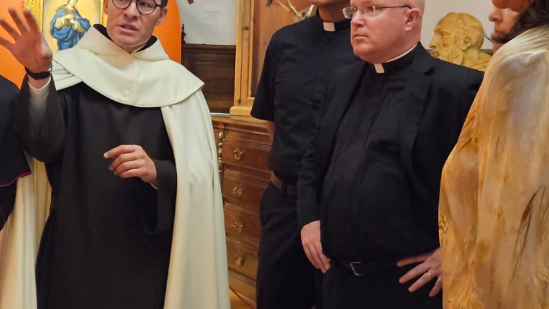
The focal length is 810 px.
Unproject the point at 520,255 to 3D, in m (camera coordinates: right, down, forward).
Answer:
(0.32, 0.13, 1.11)

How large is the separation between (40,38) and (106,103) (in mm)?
466

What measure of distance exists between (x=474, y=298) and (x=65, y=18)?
4778mm

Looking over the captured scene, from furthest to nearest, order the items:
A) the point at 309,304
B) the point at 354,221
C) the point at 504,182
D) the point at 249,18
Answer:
the point at 249,18 → the point at 309,304 → the point at 354,221 → the point at 504,182

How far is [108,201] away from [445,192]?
1624mm

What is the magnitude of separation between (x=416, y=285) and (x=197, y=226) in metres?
0.84

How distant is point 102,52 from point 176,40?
9.67 ft

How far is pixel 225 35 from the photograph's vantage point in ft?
21.6

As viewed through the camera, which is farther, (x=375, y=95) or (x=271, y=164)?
(x=271, y=164)

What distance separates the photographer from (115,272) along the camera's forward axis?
272 cm

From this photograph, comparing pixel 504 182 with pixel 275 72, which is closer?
pixel 504 182

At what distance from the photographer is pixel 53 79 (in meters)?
2.59

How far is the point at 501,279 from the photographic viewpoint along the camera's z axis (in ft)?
3.69

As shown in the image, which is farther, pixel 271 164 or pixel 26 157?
pixel 271 164

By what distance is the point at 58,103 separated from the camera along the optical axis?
256 cm

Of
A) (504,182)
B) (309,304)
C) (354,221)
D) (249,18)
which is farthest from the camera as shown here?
(249,18)

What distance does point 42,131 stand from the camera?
2.50m

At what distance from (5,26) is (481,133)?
63.0 inches

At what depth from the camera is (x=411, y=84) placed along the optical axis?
250cm

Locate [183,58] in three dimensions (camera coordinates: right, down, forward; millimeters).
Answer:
(-728, -765, 6440)

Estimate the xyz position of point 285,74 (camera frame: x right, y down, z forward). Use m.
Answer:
(0.04, -0.32, 3.26)

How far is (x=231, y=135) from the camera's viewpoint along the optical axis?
5.10 m

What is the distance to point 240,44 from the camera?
5847mm
